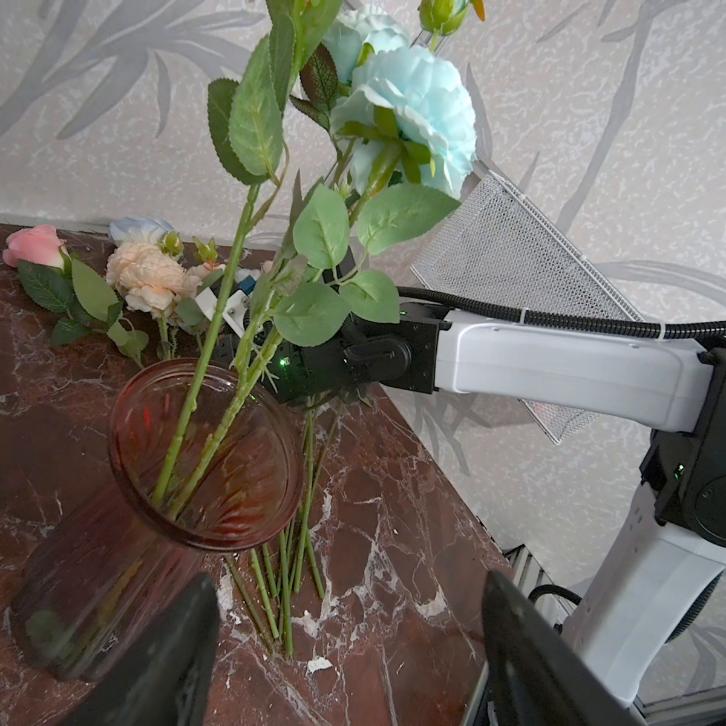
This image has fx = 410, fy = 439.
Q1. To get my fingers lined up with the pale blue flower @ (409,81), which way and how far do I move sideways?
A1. 0.027 m to the right

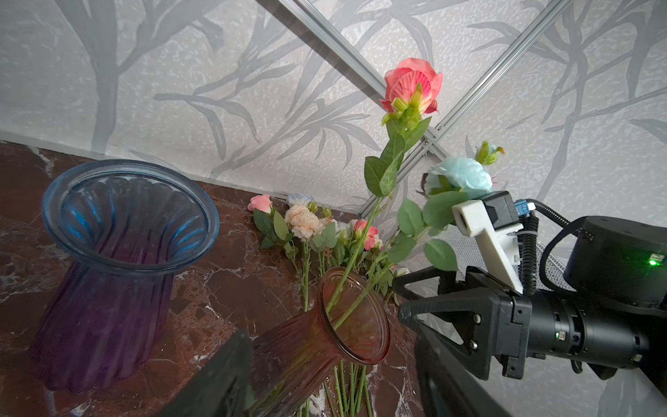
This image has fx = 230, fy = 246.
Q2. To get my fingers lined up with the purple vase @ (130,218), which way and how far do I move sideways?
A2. 0.174 m to the left

